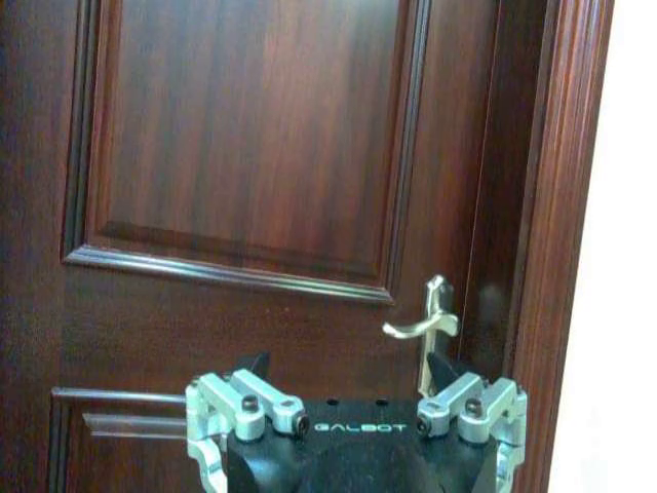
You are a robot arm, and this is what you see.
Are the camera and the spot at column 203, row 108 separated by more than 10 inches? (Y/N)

Y.

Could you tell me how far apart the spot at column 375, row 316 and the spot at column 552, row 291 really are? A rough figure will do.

9 inches.

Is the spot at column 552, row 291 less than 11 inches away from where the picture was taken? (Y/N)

N.

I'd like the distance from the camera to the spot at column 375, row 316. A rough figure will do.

19 inches.

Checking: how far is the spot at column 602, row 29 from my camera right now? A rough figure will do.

16 inches.

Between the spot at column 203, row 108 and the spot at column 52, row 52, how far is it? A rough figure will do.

7 inches.

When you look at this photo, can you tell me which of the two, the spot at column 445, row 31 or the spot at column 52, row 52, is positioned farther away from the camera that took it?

The spot at column 445, row 31.

